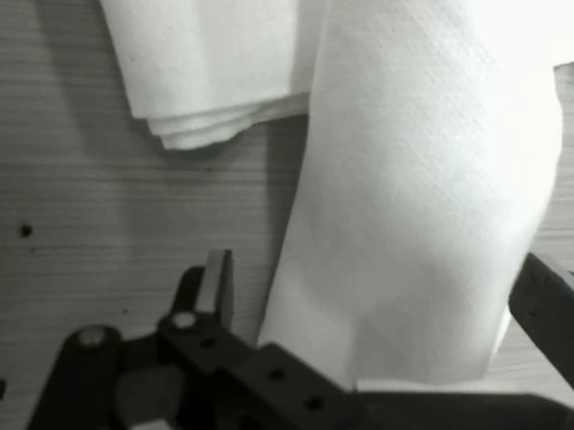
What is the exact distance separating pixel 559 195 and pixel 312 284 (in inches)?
4.87

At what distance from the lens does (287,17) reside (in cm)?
14.7

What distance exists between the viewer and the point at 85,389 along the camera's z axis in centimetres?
9.0

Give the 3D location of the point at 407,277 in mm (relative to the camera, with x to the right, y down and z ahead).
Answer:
(33, 17, 140)

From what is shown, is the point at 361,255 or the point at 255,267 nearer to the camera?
the point at 361,255

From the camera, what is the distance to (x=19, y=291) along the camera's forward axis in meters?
0.169

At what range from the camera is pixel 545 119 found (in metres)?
0.126

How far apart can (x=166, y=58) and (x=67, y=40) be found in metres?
0.038

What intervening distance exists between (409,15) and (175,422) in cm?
10.8

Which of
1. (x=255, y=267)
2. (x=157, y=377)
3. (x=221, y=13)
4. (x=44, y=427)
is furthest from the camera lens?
(x=255, y=267)

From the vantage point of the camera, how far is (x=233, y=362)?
96 mm

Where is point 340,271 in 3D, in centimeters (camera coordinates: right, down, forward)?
(1.6, 1.7, 15.4)

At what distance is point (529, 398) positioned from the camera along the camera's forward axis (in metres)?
0.098

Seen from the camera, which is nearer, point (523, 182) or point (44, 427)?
point (44, 427)

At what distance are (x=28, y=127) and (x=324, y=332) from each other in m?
0.113

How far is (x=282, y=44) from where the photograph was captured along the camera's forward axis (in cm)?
14.8

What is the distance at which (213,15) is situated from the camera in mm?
141
